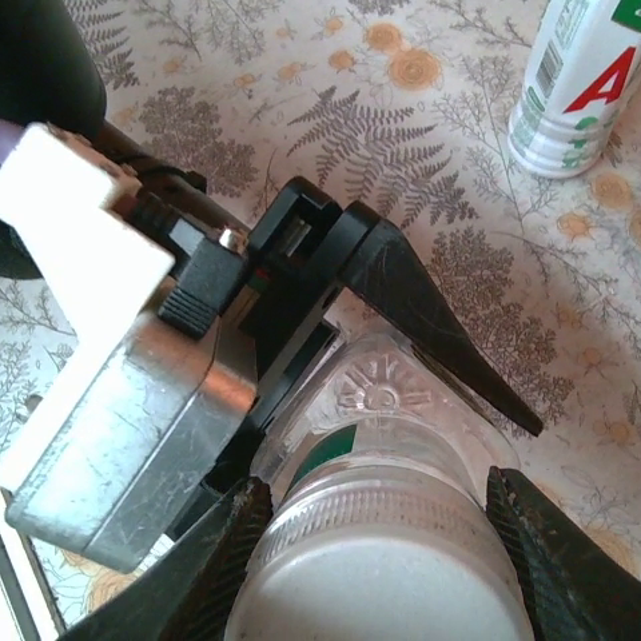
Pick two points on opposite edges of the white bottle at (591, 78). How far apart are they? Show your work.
True span ~ 6.1 cm
Opposite edges: (533, 45), (628, 99)
Span in pixels = sqrt((628 - 533)**2 + (99 - 45)**2) = 109 px
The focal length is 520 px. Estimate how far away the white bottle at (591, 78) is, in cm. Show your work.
Distance from the camera = focal length * true span / span in pixels = 520 * 6.1 / 109 = 29.1 cm
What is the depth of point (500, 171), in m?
0.37
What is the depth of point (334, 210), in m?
0.14
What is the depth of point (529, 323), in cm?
33.0
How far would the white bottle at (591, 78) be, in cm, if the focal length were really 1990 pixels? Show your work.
Distance from the camera = focal length * true span / span in pixels = 1990 * 6.1 / 109 = 111.4 cm
